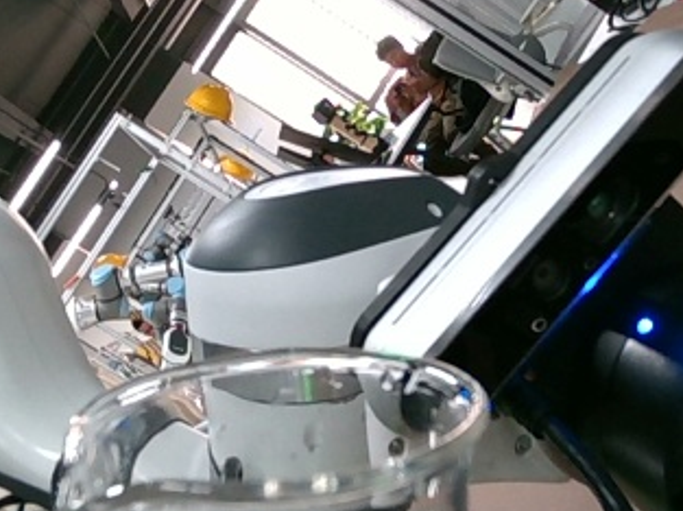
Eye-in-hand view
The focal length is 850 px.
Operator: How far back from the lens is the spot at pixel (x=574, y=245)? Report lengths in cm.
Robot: The camera sees the spot at pixel (x=574, y=245) at a depth of 21.4 centimetres.
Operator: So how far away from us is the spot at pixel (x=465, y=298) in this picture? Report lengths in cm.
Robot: The distance between the lens and the spot at pixel (x=465, y=298) is 21.3 centimetres.
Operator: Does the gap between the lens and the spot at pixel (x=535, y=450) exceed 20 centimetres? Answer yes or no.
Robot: yes
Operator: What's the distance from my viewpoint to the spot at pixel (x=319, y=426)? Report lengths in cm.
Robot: The spot at pixel (x=319, y=426) appears at a camera distance of 14.3 centimetres.
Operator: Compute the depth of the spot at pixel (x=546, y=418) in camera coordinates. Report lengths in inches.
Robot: The range from the camera to the spot at pixel (x=546, y=418) is 8.9 inches.
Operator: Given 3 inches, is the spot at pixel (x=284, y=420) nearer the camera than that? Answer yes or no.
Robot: no
